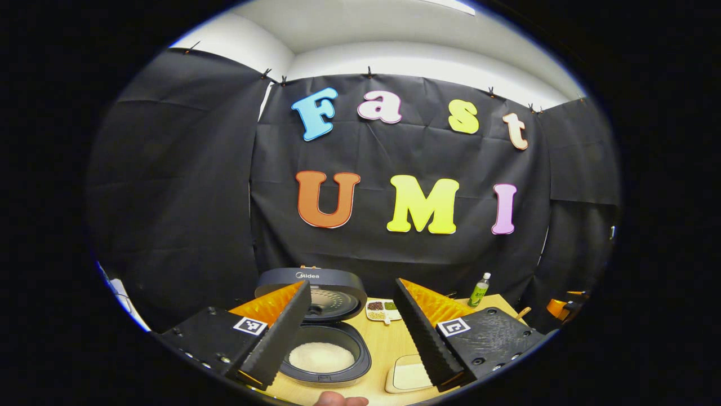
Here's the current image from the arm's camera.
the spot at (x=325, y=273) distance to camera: 26.6 cm
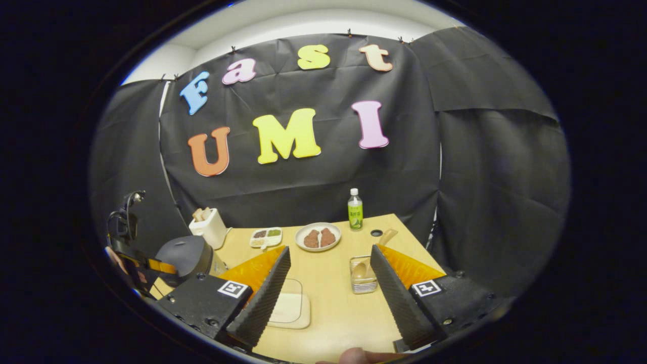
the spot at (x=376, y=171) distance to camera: 89.6 cm
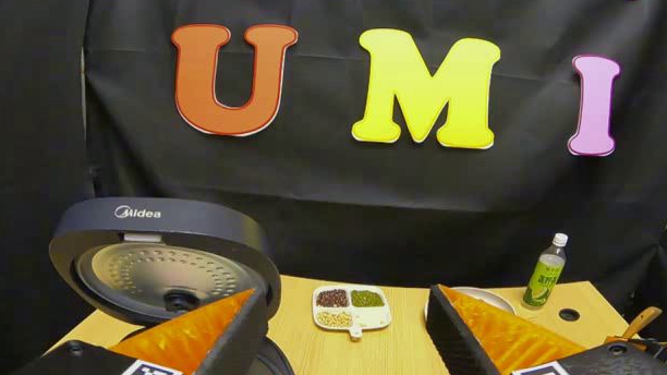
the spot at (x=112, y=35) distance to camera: 68.3 cm
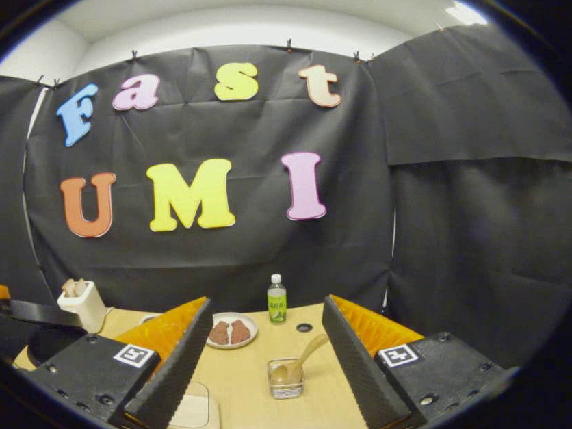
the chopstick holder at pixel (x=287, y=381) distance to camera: 34.2 cm
